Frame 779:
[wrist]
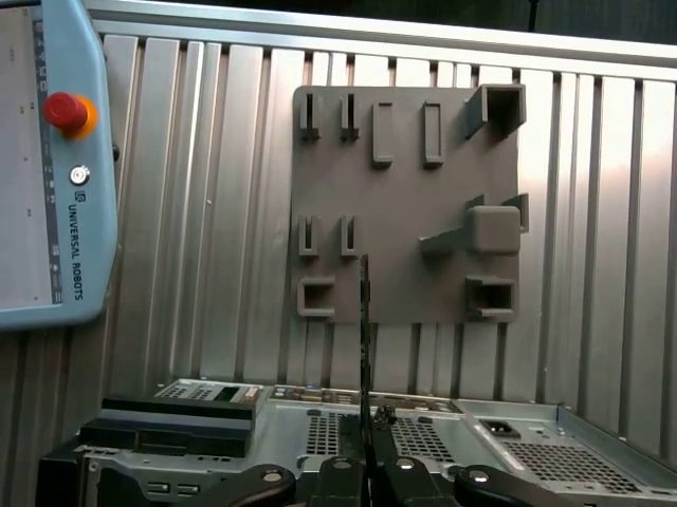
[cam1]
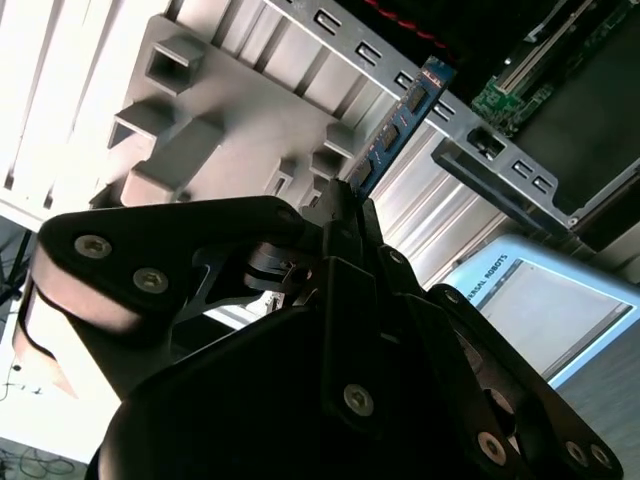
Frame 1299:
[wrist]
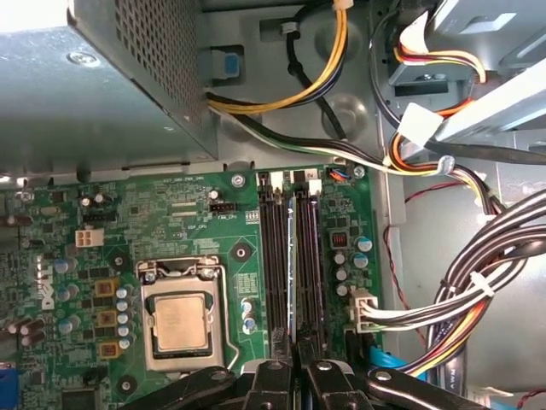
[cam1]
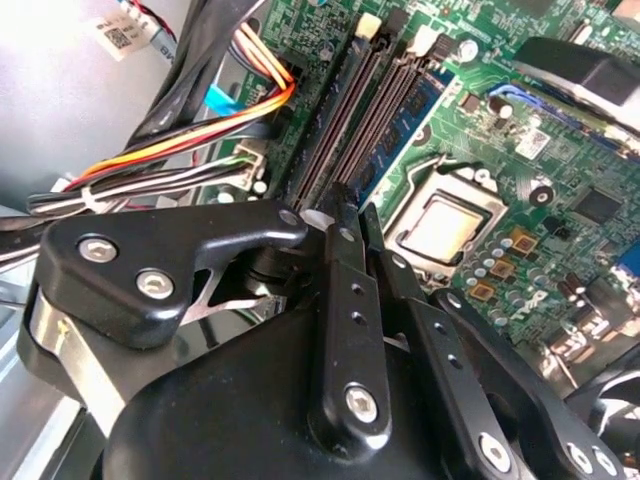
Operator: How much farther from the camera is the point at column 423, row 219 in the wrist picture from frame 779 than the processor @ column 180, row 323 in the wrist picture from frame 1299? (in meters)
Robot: 0.180 meters
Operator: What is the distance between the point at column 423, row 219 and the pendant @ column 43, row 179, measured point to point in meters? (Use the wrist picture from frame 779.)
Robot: ~0.328 meters
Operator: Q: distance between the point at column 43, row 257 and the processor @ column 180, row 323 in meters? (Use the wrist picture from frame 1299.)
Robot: ~0.097 meters
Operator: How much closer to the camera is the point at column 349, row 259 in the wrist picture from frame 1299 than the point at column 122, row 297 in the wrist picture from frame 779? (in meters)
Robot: 0.179 meters
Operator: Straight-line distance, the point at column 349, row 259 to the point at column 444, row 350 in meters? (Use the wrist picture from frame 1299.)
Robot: ~0.068 meters
